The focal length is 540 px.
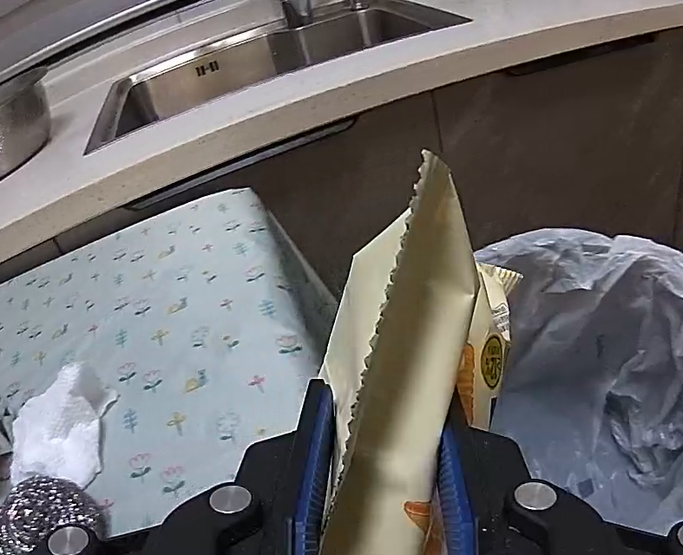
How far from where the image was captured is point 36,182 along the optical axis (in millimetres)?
639

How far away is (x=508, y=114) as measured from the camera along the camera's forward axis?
0.69 meters

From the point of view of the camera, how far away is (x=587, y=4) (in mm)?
686

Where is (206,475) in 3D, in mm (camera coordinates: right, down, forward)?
(-84, 121, 309)

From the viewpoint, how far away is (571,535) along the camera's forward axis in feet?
0.21

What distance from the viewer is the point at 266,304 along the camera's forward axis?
42.1cm

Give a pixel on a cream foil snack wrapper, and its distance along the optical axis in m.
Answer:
(393, 419), 0.098 m

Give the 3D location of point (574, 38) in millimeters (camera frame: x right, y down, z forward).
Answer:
(314, -328, 637)

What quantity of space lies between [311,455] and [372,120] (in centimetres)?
59.7

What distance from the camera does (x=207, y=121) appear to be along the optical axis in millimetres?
605

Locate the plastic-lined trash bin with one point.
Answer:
(640, 375)

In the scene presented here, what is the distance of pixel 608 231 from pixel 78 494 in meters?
0.91

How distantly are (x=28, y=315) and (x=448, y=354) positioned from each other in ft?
1.80

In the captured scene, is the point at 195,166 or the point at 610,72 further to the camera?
the point at 610,72

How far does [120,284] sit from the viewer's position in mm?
503

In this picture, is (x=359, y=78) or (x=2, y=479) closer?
(x=2, y=479)

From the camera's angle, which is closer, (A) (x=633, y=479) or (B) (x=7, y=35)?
(A) (x=633, y=479)

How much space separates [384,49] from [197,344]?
0.47 metres

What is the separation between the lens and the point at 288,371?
1.182 feet
